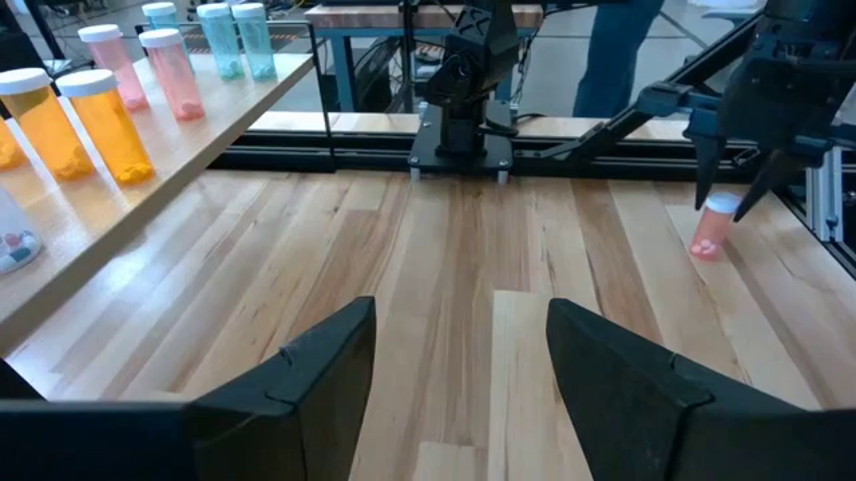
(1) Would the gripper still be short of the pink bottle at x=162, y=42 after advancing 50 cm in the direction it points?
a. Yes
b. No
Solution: b
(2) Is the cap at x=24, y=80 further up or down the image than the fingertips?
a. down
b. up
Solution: b
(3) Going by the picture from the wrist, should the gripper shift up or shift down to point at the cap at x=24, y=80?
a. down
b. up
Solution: b
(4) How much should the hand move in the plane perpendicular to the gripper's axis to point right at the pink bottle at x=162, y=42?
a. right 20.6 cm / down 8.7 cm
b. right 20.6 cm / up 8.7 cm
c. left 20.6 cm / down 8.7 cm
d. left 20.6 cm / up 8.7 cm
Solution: d
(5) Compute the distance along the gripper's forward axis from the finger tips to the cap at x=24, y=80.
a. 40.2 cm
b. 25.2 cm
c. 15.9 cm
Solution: c
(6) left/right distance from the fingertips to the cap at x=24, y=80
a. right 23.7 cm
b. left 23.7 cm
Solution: b
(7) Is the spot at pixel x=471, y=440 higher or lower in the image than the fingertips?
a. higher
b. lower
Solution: b
